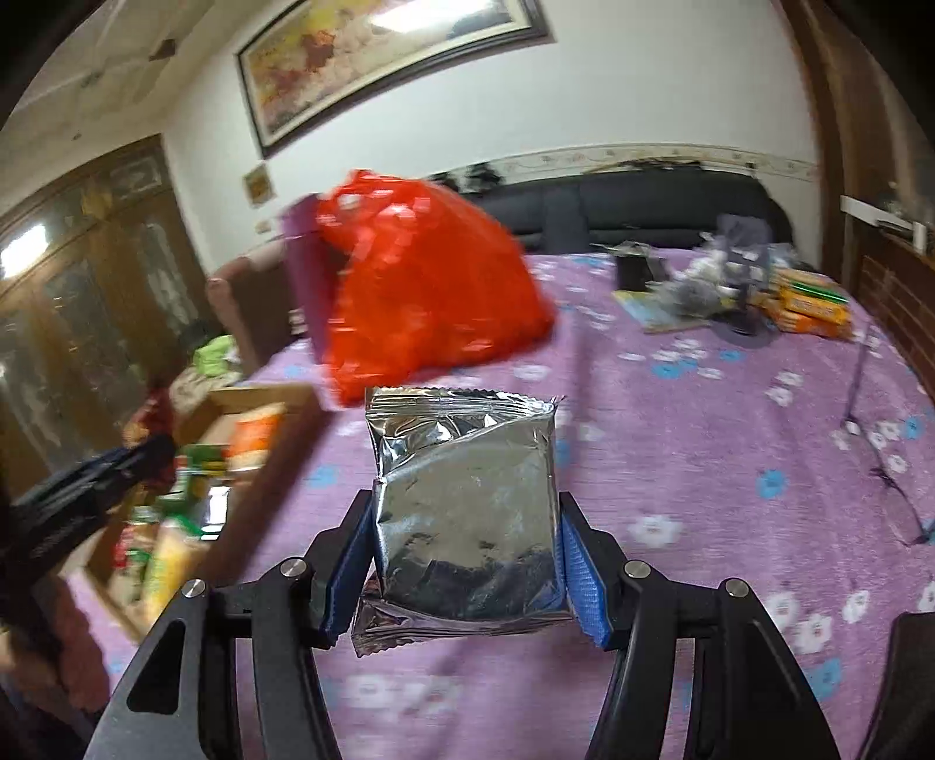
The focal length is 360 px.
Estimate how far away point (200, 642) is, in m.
0.045
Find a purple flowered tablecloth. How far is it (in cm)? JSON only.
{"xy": [702, 439], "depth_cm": 21.2}
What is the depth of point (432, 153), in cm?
146.9
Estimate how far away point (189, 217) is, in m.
2.306
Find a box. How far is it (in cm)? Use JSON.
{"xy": [275, 404], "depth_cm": 36.4}
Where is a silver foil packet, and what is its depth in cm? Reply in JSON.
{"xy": [468, 509], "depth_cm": 10.3}
